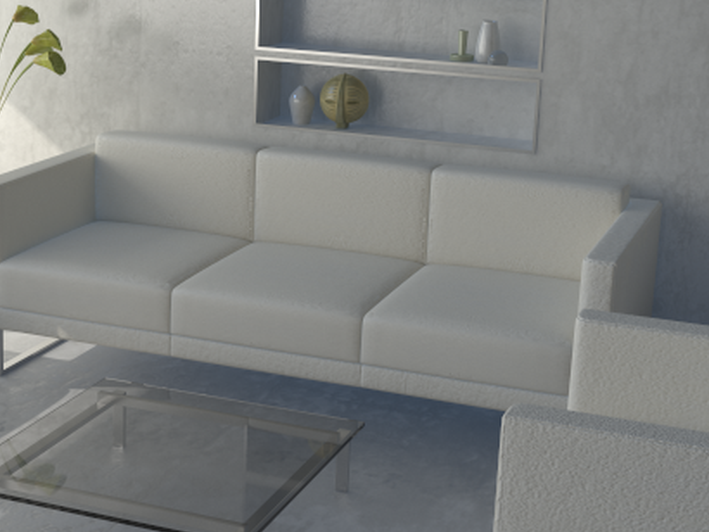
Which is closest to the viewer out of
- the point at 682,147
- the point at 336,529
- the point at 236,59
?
the point at 336,529

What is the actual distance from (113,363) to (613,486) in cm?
233

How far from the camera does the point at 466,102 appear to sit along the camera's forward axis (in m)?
4.98

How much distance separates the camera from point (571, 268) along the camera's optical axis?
453 cm

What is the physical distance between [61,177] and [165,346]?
0.76 meters

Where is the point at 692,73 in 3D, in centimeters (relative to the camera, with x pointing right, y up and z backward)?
(98, 56, -452)

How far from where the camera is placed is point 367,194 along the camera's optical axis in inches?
184

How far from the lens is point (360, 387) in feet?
15.2

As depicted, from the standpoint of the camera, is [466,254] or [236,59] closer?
[466,254]

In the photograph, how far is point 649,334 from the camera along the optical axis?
3344 mm

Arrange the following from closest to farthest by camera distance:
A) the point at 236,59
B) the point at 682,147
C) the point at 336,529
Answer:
the point at 336,529 → the point at 682,147 → the point at 236,59

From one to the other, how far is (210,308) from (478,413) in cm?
85

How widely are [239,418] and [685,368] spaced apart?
1114 mm

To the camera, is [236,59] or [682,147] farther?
[236,59]

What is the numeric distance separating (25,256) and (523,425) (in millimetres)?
2170

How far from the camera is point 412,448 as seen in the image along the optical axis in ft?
13.8

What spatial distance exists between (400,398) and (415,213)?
0.56m

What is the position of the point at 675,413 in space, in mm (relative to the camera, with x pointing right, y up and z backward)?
(689, -318, -3367)

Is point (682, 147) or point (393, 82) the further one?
point (393, 82)

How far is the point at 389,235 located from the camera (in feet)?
15.4

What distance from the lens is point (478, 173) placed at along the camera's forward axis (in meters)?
4.57

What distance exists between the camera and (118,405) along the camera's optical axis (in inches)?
152

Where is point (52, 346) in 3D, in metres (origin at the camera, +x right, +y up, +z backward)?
(-0.97, -0.26, -4.87)
